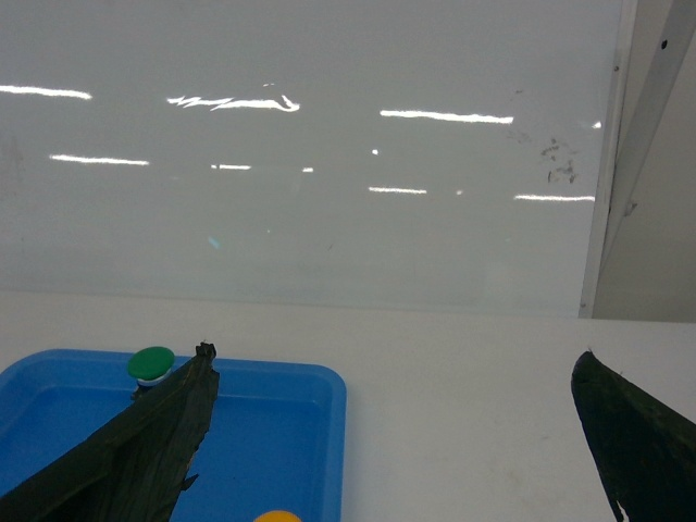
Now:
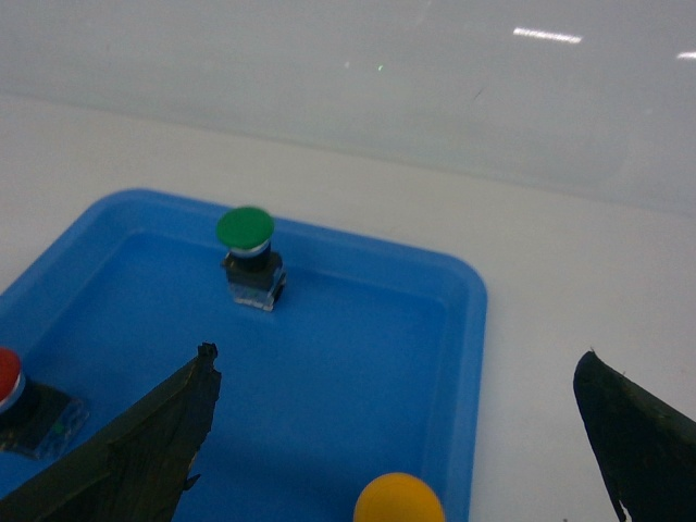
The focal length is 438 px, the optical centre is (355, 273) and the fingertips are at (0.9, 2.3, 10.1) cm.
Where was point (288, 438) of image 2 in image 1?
out of view
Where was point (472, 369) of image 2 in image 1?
[336, 444]
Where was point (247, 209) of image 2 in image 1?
[152, 348]
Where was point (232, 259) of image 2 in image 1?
[140, 391]
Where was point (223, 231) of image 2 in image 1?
[133, 366]
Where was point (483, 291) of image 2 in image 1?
[343, 388]
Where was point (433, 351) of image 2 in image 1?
[310, 441]
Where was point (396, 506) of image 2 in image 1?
out of view
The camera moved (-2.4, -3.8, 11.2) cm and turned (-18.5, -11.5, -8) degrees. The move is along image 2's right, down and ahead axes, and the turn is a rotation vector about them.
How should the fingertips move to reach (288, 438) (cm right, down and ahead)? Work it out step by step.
In image 1: out of view, so can't triangulate
Depth by eye ≈ 26.7 cm
Right of the camera = (x - centre x) × depth / focal length = (288 - 355) × 26.7 / 438 = -4.1 cm
Down from the camera = (y - centre y) × depth / focal length = (438 - 273) × 26.7 / 438 = 10.1 cm
Offset = (right, down, depth) - fingertips = (-4.1, 10.1, 26.7) - (0.9, 2.3, 10.1) = (-5.0, 7.8, 16.6) cm
Between the fingers? no
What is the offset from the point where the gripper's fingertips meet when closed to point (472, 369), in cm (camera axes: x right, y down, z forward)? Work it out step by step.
In image 1: (336, 444)
Lens distortion: small
Without the rotation = (336, 444) rotated by (18.5, 11.5, 8) degrees = (410, 297)
Shift in y = 297 - 369 = -72 px
Pixels from centre = 297 - 273 = 24 px
Depth = (focal length × move down - pixels from centre × move ahead) / shift = (438 × (-3.8) - 24 × 11.2) / (-72) = (-1664.4 - 268.8) / (-72) = -1933.2 / (-72) = 26.9 cm
Right of the camera = (x - centre x) × depth / focal length = (472 - 355) × 26.9 / 438 = 7.2 cm
Down from the camera = (y - centre y) × depth / focal length = (369 - 273) × 26.9 / 438 = 5.9 cm
Offset = (right, down, depth) - fingertips = (7.2, 5.9, 26.9) - (0.9, 2.3, 10.1) = (6.3, 3.6, 16.8) cm
Between the fingers? no
